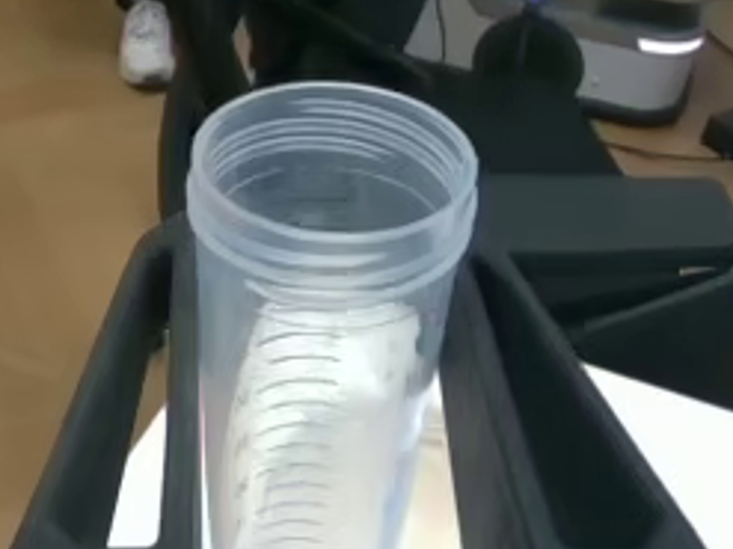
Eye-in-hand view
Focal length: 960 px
What depth would a depth sensor at the camera report for the surface at (701,292) (m)? Number only.
Answer:
0.51
Which is nearest the camera out of the surface at (669,87) and the surface at (69,313)?
Answer:
surface at (69,313)
What distance is the surface at (19,428) from the camera at (m)? Number only.
Answer:
1.18
For this photo, is the surface at (25,396) or the surface at (28,185) closer to the camera?
Answer:
surface at (25,396)
Estimate the distance between the camera and the surface at (636,375). Measure in m. Number only.
Answer:
0.55
Give an estimate of the distance between the surface at (28,185) and the surface at (701,292). Measure in m. Number only.
Answer:
1.29
